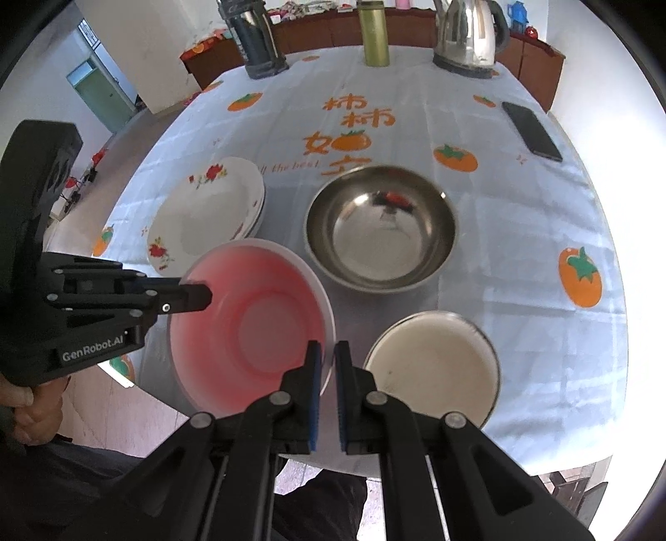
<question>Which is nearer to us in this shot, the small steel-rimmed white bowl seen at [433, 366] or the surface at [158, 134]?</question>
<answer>The small steel-rimmed white bowl seen at [433, 366]</answer>
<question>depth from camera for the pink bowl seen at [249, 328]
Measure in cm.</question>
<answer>18.3 centimeters</answer>
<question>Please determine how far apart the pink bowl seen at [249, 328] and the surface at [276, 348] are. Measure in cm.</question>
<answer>2.7 centimeters</answer>
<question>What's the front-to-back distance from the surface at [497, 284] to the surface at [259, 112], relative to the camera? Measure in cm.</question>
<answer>20.7 centimeters</answer>
